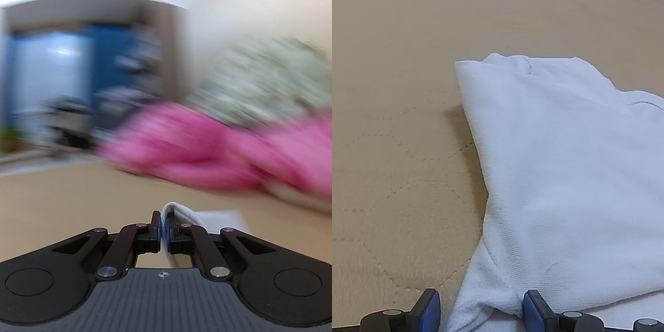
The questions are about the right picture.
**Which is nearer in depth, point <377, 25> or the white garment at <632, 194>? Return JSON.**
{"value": "white garment at <632, 194>"}

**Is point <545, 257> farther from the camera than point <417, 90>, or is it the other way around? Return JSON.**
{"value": "point <417, 90>"}

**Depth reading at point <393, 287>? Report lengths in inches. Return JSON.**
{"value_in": 6.9}

